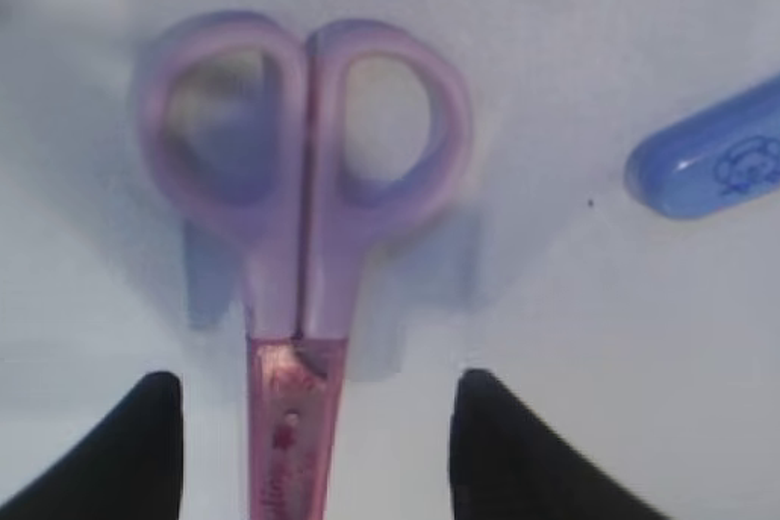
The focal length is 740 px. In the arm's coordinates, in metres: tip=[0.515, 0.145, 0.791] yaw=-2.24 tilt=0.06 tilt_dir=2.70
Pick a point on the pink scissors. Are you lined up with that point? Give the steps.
Pink scissors: at (300, 297)
Spot straight below the gripper: (317, 372)
Gap right in the image ~ -0.003 m
Gap up in the image ~ 0.015 m
Image right, in the arm's axes = (cos(yaw), sin(yaw)) = (cos(-2.24), sin(-2.24)) = (-0.620, -0.784)
Image up, in the arm's axes = (-sin(yaw), cos(yaw)) = (0.784, -0.620)
Move = gap right * image right + gap up * image up = -0.003 * (-0.620, -0.784) + 0.015 * (0.784, -0.620) = (0.014, -0.007) m
Goal = tip + move = (0.515, 0.145) + (0.014, -0.007) = (0.529, 0.138) m
Distance to move = sqrt(0.014**2 + (-0.007)**2) = 0.016 m
Lined up (within 0.02 m)? 0.016 < 0.02, so yes
